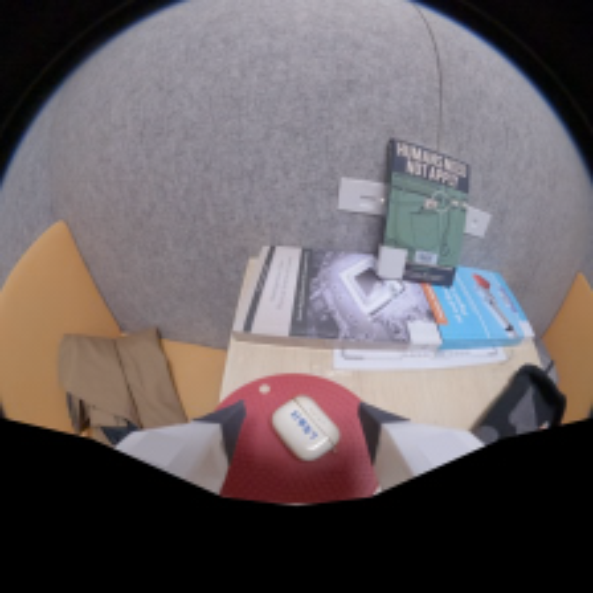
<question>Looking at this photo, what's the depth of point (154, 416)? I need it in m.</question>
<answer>The camera is 0.383 m from point (154, 416).</answer>
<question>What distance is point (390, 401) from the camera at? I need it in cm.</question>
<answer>Looks like 21.7 cm.</answer>
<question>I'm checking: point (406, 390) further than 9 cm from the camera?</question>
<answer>Yes</answer>
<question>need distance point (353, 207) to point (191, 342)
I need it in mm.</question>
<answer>Around 546 mm, point to point.</answer>
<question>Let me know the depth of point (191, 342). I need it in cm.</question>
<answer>60.8 cm, roughly.</answer>
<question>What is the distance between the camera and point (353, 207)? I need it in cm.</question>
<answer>Maybe 32.9 cm.</answer>
